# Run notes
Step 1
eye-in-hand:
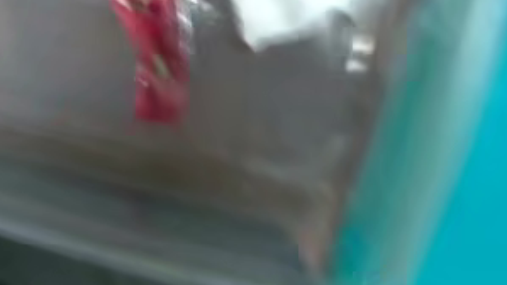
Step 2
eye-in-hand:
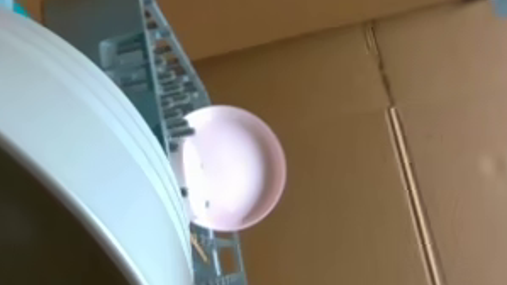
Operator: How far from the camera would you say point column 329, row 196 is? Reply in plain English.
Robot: Looking through the camera, point column 329, row 196 is about 44.8 inches away.
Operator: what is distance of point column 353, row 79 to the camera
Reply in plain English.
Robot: Point column 353, row 79 sits 46.8 inches from the camera.
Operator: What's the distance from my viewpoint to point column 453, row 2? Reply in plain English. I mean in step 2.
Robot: The camera is separated from point column 453, row 2 by 47.6 inches.
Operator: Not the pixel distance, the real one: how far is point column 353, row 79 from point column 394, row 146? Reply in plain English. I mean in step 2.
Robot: Point column 394, row 146 lies at a distance from point column 353, row 79 of about 6.5 inches.
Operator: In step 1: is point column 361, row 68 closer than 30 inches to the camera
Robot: Yes.
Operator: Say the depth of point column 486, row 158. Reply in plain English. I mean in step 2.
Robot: Looking through the camera, point column 486, row 158 is about 44.5 inches away.
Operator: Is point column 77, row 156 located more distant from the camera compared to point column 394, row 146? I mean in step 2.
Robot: No.
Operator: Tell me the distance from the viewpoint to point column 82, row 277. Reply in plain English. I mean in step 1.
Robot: Point column 82, row 277 lies at roughly 12.0 inches from the camera.
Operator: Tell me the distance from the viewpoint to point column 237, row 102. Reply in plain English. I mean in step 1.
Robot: From the lens, point column 237, row 102 is about 10.9 inches away.
